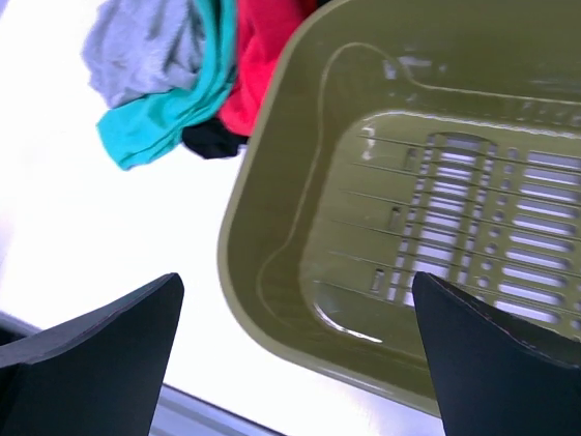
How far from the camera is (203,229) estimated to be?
48.0 centimetres

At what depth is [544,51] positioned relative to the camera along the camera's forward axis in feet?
1.001

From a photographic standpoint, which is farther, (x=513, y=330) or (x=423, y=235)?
(x=423, y=235)

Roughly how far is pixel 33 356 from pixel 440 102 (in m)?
0.399

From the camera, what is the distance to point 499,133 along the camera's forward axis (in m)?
0.391

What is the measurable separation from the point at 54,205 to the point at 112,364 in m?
0.551

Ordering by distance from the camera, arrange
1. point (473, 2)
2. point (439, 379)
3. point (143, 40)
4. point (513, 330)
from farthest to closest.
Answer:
point (143, 40) > point (473, 2) > point (439, 379) > point (513, 330)

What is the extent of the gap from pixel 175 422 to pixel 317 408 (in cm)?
15.5

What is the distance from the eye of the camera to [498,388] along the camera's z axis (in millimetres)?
85

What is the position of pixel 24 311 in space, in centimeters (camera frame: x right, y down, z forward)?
(-34.7, 12.2, 52.5)

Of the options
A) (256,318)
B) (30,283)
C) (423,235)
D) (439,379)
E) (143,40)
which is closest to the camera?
(439,379)

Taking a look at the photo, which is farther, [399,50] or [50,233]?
[50,233]

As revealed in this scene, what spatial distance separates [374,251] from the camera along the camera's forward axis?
1.286 feet

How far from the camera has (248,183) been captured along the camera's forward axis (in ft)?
0.943

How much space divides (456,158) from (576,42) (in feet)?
0.436

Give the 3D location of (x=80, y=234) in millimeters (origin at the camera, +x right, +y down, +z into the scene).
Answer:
(-277, 22, 535)

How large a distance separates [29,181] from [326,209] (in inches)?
17.96

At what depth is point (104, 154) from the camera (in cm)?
56.4

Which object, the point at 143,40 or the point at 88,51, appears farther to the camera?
the point at 88,51

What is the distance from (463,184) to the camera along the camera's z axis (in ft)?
1.270

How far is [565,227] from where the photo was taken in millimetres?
350

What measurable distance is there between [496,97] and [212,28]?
0.280 m

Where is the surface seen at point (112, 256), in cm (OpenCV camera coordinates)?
(-22.3, 4.8, 50.8)
